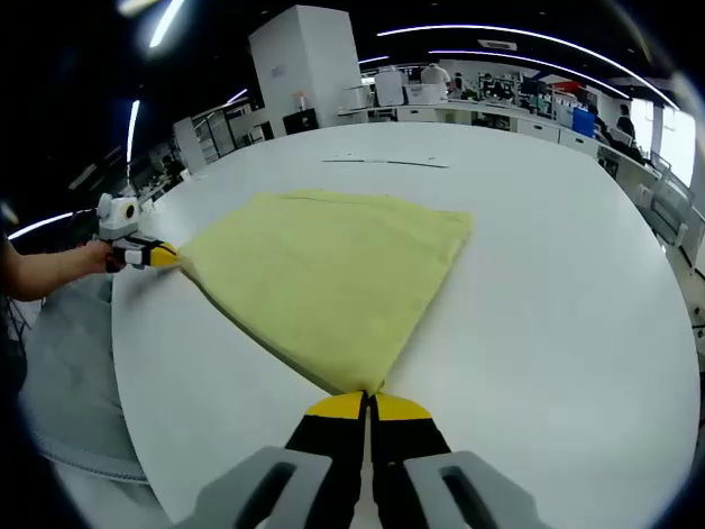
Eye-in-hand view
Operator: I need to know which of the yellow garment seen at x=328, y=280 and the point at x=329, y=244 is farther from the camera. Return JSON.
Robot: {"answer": "point at x=329, y=244"}
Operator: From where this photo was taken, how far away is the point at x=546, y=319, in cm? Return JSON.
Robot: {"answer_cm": 13}
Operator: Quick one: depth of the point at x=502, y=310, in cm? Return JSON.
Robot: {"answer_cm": 14}
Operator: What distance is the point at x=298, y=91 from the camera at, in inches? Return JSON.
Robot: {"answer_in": 85}
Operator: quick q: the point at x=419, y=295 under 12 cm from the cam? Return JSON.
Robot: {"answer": false}
